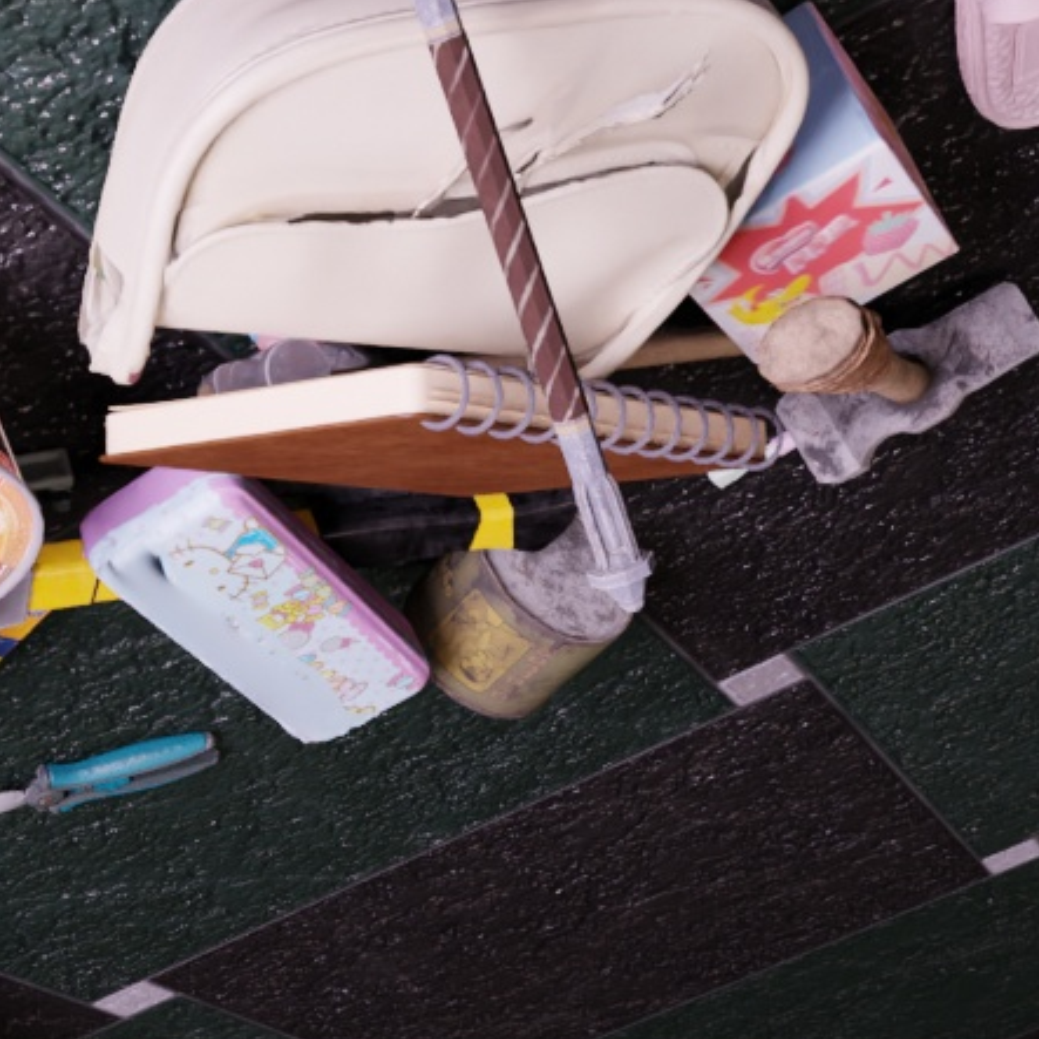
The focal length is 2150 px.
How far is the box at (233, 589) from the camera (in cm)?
94.0
